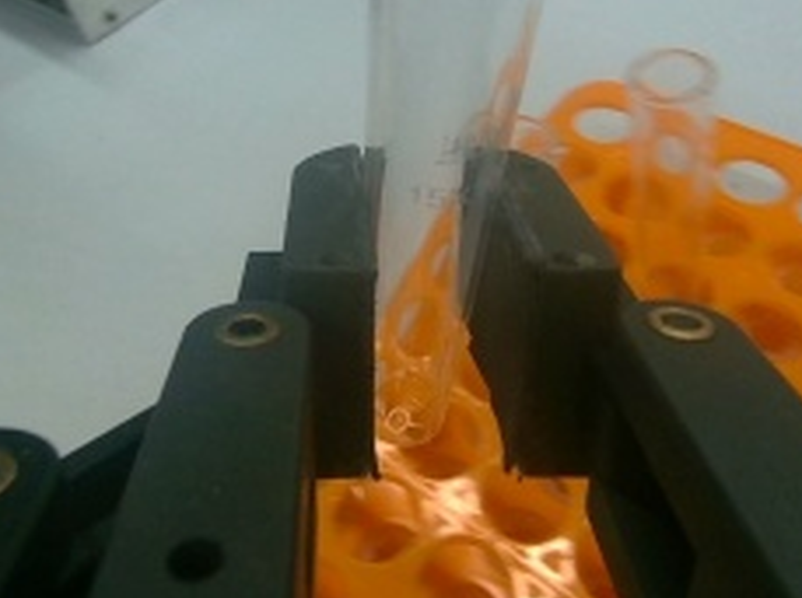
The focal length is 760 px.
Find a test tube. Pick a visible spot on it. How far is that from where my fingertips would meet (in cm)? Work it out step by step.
Where the fingertips would meet: at (423, 264), depth ≈ 11.2 cm
Test tube: at (670, 75), depth ≈ 30.9 cm
Ahead = object depth - fingertip depth = 30.9 - 11.2 = 19.7 cm
Right of the fingertips ≈ 11.6 cm
Down from the fingertips ≈ -6.5 cm
Distance = sqrt(ahead^2 + right^2 + down^2) = sqrt(19.7^2 + 11.6^2 + (-6.5)^2) = 23.8 cm
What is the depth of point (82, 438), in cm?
23.6
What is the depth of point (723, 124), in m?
0.222
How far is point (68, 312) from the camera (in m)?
0.270
